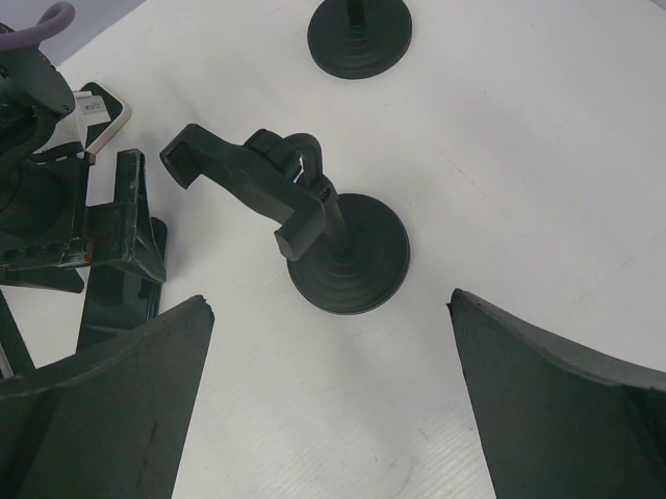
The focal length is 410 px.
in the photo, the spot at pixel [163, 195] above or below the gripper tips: above
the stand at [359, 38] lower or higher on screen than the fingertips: higher
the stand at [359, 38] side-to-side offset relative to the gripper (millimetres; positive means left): -27
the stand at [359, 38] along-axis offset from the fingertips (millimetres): 359
